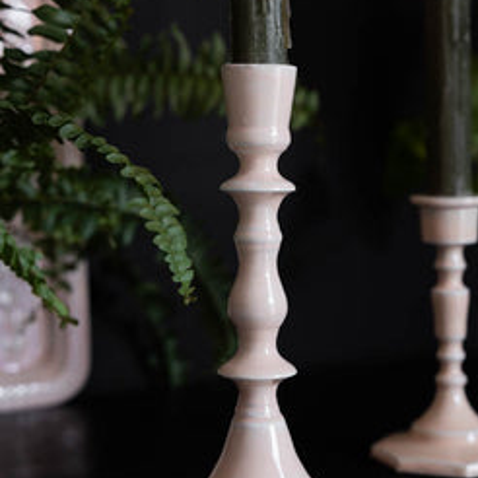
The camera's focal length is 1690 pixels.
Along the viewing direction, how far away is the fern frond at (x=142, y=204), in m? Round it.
0.67 m
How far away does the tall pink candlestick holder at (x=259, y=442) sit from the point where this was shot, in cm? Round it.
67 cm
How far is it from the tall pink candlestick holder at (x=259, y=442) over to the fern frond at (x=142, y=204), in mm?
105 mm
